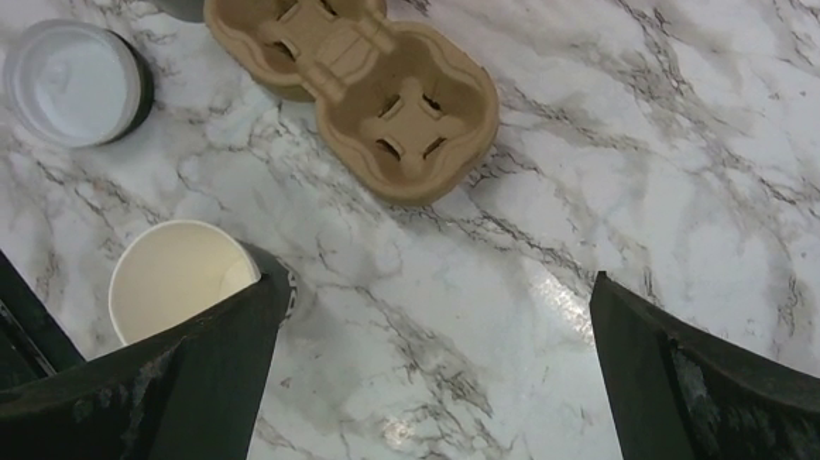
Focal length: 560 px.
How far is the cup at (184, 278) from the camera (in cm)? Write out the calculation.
Actual size ≈ 12.5 cm
Edge pixels: (111, 287), (289, 267)
Apparent size = √((289 - 111)² + (287 - 267)²) = 179 px
Depth = focal length · actual size / apparent size = 560 · 12.5 / 179 = 39.1 cm
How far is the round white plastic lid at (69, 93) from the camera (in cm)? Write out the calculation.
Actual size ≈ 9.4 cm
Edge pixels: (53, 141), (92, 25)
Apparent size = √((92 - 53)² + (141 - 25)²) = 122 px
Depth = focal length · actual size / apparent size = 560 · 9.4 / 122 = 43.1 cm
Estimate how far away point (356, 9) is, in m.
0.385
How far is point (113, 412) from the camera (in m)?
0.079
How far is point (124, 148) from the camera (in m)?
0.439
